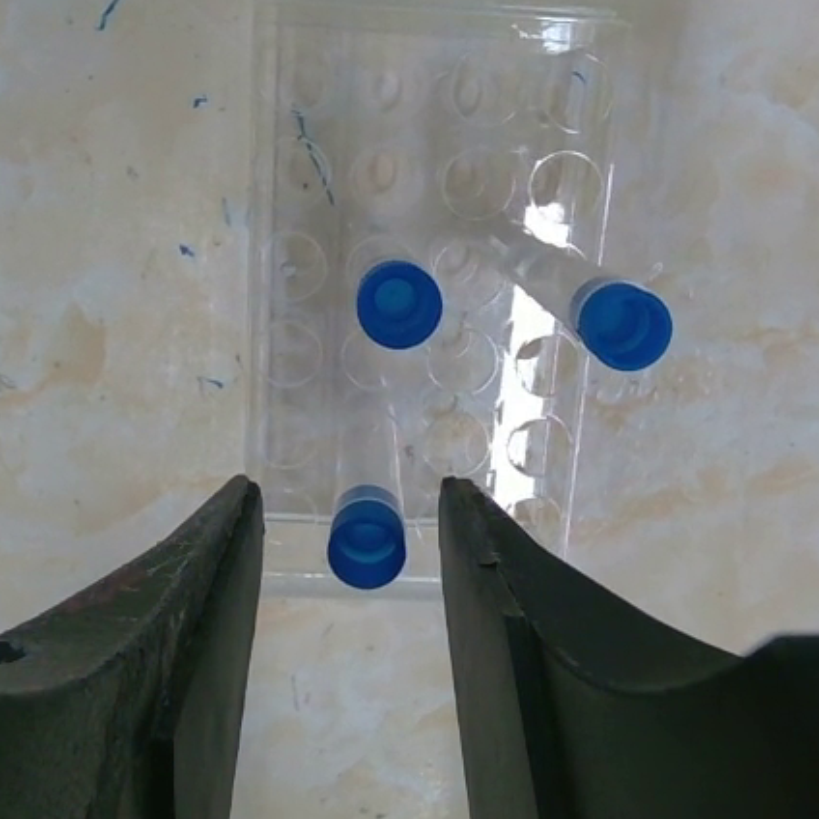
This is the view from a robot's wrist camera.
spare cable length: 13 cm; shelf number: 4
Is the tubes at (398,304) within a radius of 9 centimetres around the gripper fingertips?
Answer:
Yes
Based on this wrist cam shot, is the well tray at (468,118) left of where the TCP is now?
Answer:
No
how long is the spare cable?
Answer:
the spare cable is 13 cm long.
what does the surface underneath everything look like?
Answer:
it's a pale cream and beige surface with a blotchy, marble-like pattern and a few small blue marks.
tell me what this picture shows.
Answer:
a dark two-fingered gripper is reaching over a clear plastic rack that holds three blue-capped tubes.
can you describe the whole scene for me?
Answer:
looking down, there's a clear plastic rack with rows of round holes on a mottled beige surface. three clear tubes with blue caps stand in it, and one leans out to the right. two dark gripper fingers come in from the bottom, on either side of the nearest cap.
